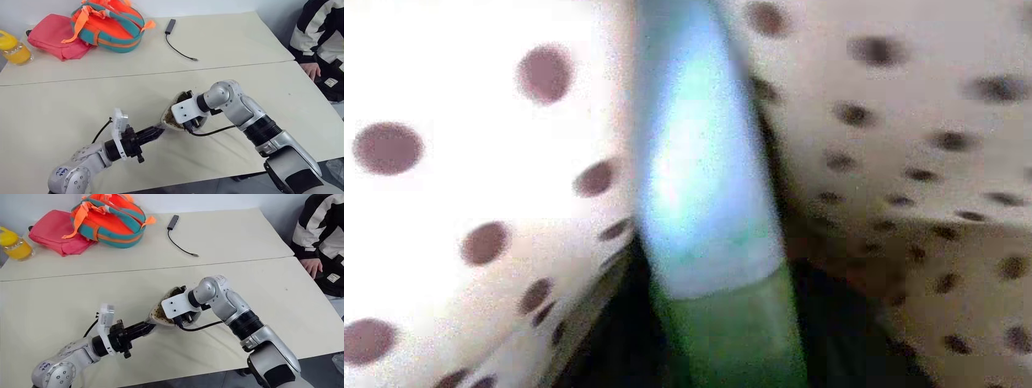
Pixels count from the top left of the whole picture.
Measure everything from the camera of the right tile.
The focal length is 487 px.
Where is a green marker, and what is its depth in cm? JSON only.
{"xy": [728, 350], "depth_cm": 6.5}
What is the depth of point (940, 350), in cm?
7.6
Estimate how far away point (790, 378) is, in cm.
6.7
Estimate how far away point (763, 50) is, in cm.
5.6
